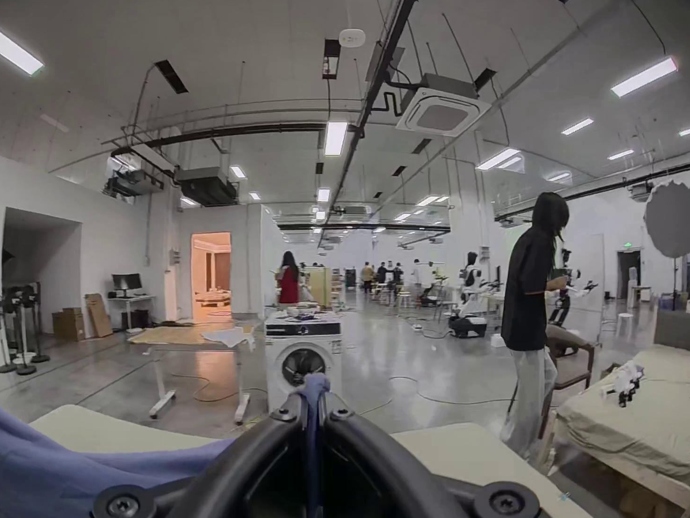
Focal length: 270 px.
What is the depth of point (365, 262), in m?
8.577
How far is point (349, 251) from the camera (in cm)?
860.7
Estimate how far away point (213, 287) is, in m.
7.202
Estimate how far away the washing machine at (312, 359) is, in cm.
213.1
